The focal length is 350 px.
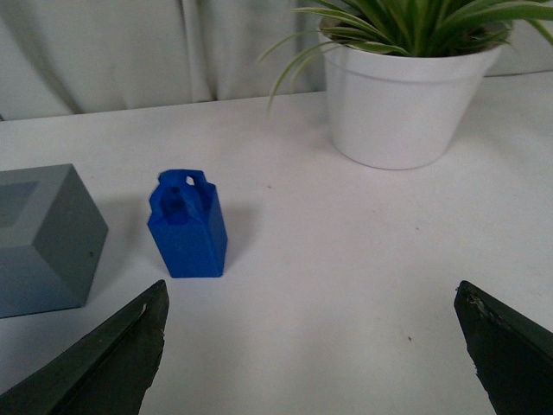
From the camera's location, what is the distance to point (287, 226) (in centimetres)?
33.1

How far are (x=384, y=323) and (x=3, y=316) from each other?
29.5cm

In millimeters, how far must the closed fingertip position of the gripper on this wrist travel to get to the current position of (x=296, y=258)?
202

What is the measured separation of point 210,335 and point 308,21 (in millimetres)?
415

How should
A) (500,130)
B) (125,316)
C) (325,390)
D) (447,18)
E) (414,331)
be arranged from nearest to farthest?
(125,316)
(325,390)
(414,331)
(447,18)
(500,130)

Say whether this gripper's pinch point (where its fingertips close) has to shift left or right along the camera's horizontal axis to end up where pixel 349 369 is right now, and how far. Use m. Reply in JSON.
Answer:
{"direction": "right", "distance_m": 0.041}

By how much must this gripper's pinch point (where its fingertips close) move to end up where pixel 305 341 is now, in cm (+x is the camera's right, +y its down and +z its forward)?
(1.3, 7.1, 14.6)

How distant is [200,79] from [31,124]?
0.263m

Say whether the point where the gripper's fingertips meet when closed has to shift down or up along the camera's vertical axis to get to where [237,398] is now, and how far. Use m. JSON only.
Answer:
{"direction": "down", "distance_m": 0.098}

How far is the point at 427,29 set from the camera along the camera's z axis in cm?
31.0

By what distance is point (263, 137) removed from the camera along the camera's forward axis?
1.473 ft

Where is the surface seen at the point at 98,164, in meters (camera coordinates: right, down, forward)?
(-0.220, -0.058, 0.424)

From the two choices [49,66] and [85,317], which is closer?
[85,317]

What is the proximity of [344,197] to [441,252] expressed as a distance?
0.106 metres

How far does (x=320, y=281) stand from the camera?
28.4cm

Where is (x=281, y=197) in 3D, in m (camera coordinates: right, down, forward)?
(0.005, -0.015, 0.362)

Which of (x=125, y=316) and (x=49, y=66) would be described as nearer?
(x=125, y=316)

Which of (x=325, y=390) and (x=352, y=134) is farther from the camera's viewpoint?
(x=352, y=134)

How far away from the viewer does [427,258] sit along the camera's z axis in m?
0.296

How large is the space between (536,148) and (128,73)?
53.9 centimetres

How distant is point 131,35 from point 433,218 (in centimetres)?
42.7

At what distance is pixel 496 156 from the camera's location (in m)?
0.398

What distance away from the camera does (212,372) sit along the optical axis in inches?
9.23

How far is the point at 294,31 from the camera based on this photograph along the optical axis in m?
0.470

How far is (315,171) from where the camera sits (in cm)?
39.2

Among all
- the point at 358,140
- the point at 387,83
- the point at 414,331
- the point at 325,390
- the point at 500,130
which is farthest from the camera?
the point at 500,130

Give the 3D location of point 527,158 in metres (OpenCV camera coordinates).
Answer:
(0.289, -0.061, 0.393)
